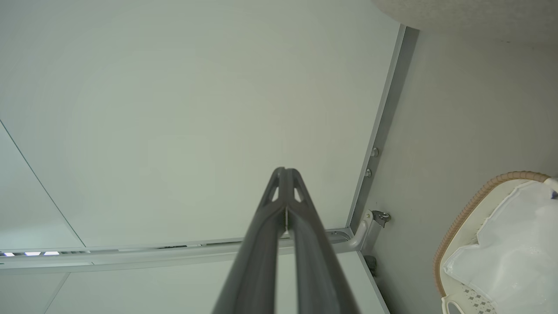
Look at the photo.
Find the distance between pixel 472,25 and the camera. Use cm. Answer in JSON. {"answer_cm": 19.4}
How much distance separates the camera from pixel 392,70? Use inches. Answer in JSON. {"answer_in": 23.8}
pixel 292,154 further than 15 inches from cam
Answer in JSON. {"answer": true}
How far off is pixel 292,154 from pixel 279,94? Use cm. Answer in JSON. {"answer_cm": 21.1}
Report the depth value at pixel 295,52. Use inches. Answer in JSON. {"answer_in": 22.4}
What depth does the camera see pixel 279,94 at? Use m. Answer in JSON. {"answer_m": 0.623}
